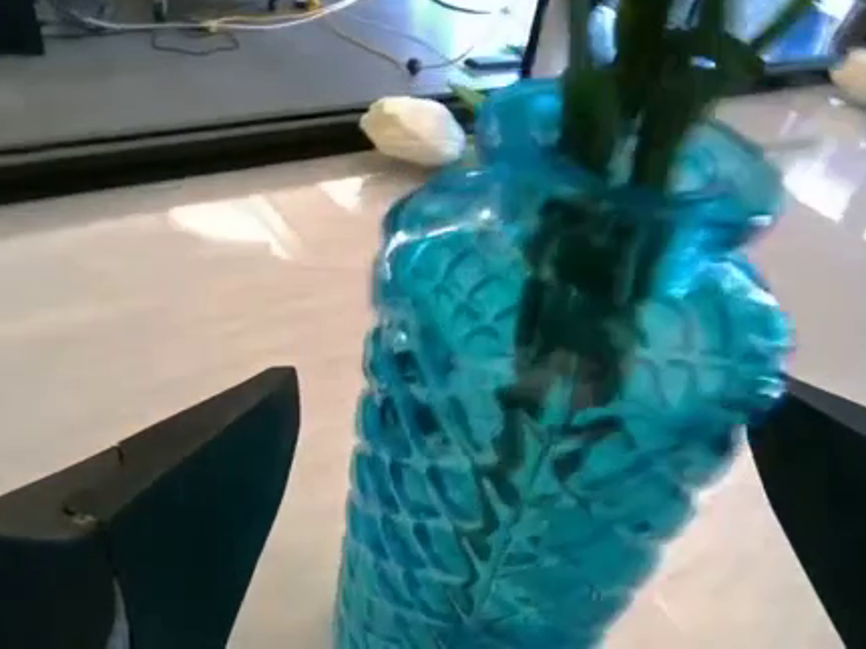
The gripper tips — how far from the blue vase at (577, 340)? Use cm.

3.6 cm

